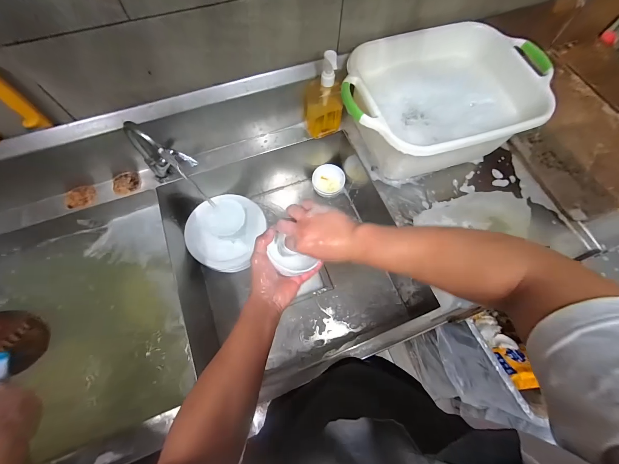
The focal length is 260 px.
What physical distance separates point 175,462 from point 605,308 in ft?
1.422

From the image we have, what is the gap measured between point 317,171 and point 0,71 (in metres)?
0.698

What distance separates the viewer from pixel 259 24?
516 millimetres

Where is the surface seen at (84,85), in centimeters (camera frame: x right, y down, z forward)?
(-43.9, -28.6, 51.1)

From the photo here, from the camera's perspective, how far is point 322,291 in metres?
0.806

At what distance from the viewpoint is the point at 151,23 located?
46.3cm

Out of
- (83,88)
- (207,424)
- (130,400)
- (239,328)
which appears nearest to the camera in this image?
(207,424)

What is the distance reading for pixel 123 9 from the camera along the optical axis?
0.435 metres

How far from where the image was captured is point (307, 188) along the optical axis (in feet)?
3.088

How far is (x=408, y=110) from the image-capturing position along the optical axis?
64.9 cm

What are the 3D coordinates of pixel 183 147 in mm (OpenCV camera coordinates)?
(-334, -223, 694)

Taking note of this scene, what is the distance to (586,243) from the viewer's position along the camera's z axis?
637 millimetres

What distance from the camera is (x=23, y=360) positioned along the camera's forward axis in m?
0.597

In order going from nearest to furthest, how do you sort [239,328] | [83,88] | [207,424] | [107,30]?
[207,424] → [239,328] → [107,30] → [83,88]

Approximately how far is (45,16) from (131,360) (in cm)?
67.6

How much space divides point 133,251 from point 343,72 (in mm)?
700

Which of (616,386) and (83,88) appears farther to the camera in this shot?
(83,88)

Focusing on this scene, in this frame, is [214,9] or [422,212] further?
[422,212]

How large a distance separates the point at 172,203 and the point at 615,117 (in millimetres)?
1300

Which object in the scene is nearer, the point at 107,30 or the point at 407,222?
the point at 107,30

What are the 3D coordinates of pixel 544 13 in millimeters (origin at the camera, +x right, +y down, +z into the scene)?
(700, -654, 782)

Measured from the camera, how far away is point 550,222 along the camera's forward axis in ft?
2.180

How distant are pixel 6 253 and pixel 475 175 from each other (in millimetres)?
1261
